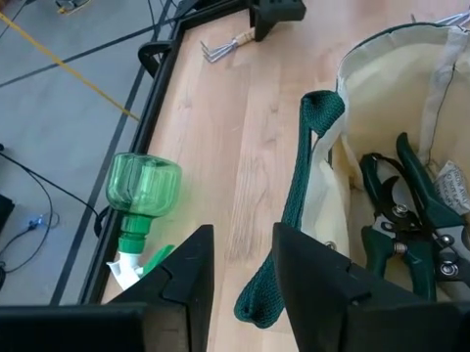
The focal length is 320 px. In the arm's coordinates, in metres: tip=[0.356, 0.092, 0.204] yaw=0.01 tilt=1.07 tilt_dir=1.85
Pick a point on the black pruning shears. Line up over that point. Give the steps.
Black pruning shears: at (414, 220)
Spot straight below the gripper: (332, 342)
Error right in the picture ≈ 0.085 m
Error up in the picture ≈ 0.074 m
Picture right, in the arm's axes = (cos(yaw), sin(yaw)) = (cos(0.01), sin(0.01)) = (1.000, 0.010)
Picture up, in the arm's axes = (-sin(yaw), cos(yaw)) = (-0.010, 1.000)
Move = error right * picture right + error up * picture up = 0.085 * (1.000, 0.010) + 0.074 * (-0.010, 1.000) = (0.084, 0.075) m
Target = tip + move = (0.356, 0.092) + (0.084, 0.075) = (0.440, 0.167) m
Length of the move = sqrt(0.084^2 + 0.075^2) = 0.113 m
Already lined up (within 0.02 m)? 0.113 >= 0.02, so no
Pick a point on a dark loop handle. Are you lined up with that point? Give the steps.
Dark loop handle: at (296, 196)
Spot straight below the gripper: (332, 342)
Error right in the picture ≈ 0.013 m (as if seen from straight overhead; perspective puts the point's pixel left of the landing spot)
Error up in the picture ≈ 0.048 m
Picture right, in the arm's axes = (cos(yaw), sin(yaw)) = (cos(0.01), sin(0.01)) = (1.000, 0.010)
Picture up, in the arm's axes = (-sin(yaw), cos(yaw)) = (-0.010, 1.000)
Move = error right * picture right + error up * picture up = 0.013 * (1.000, 0.010) + 0.048 * (-0.010, 1.000) = (0.013, 0.048) m
Target = tip + move = (0.356, 0.092) + (0.013, 0.048) = (0.369, 0.140) m
Length of the move = sqrt(0.013^2 + 0.048^2) = 0.050 m
Lined up (within 0.02 m)? 0.050 >= 0.02, so no
